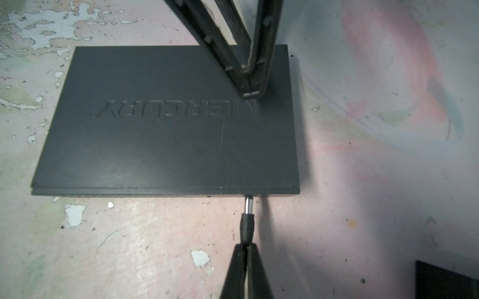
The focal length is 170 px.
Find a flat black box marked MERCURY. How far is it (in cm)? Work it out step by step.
Location: (166, 121)
Endpoints: (51, 122), (293, 119)
Span in the image = sqrt((293 - 51)**2 + (122 - 119)**2) = 242 px
Actual span ~ 16.9 cm
Depth = focal length * actual span / span in the image = 170 * 16.9 / 242 = 11.9 cm
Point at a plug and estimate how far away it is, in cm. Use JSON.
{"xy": [246, 227], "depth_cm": 9.9}
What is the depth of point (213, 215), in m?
0.12
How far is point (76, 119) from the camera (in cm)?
11.9
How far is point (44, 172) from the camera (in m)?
0.11
